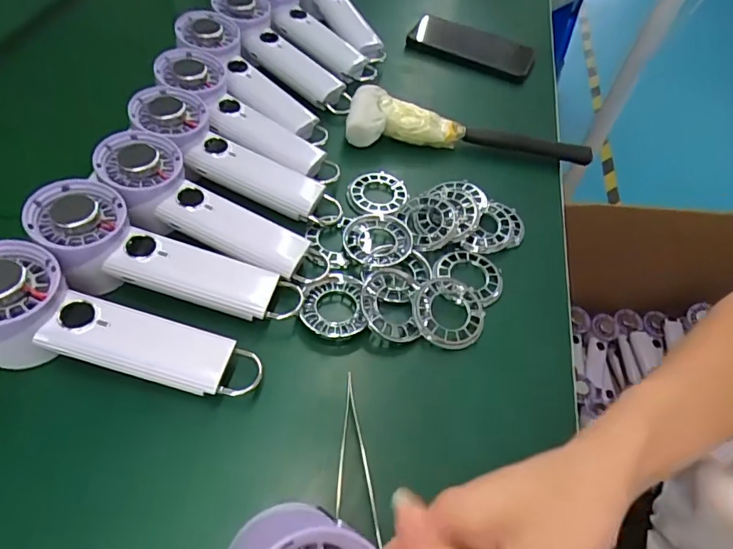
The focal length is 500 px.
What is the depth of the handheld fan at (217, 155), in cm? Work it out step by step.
Opposite edges: (137, 92), (328, 224)
Real span ≈ 20.1 cm
Apparent span = √((328 − 137)² + (224 − 92)²) = 232 px
Distance from the camera = focal length × real span ÷ apparent span = 500 × 20.1 ÷ 232 = 43.3 cm
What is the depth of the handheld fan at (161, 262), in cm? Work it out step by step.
Opposite edges: (35, 192), (282, 318)
Real span ≈ 20.4 cm
Apparent span = √((282 − 35)² + (318 − 192)²) = 277 px
Distance from the camera = focal length × real span ÷ apparent span = 500 × 20.4 ÷ 277 = 36.8 cm
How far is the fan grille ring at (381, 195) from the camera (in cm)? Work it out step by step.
Opposite edges: (346, 194), (408, 194)
Real span ≈ 5.9 cm
Apparent span = 408 − 346 = 62 px
Distance from the camera = focal length × real span ÷ apparent span = 500 × 5.9 ÷ 62 = 47.6 cm
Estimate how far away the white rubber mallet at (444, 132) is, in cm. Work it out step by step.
Opposite edges: (344, 129), (592, 149)
Real span ≈ 26.0 cm
Apparent span = √((592 − 344)² + (149 − 129)²) = 249 px
Distance from the camera = focal length × real span ÷ apparent span = 500 × 26.0 ÷ 249 = 52.2 cm
